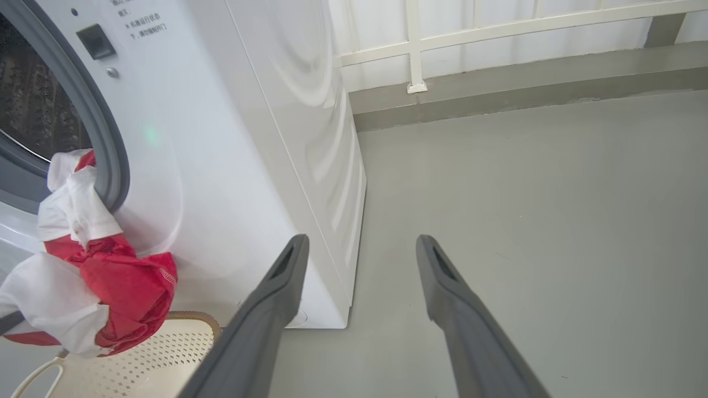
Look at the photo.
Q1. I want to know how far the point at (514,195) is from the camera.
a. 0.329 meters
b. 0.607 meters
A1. b

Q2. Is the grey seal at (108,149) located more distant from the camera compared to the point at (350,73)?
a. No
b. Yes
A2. a

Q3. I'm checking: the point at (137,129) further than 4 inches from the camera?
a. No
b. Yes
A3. b

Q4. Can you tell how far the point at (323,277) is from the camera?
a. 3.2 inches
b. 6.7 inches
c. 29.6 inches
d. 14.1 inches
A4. d

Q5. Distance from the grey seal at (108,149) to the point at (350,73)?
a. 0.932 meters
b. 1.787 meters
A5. a

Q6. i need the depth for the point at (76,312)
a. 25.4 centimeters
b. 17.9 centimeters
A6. a

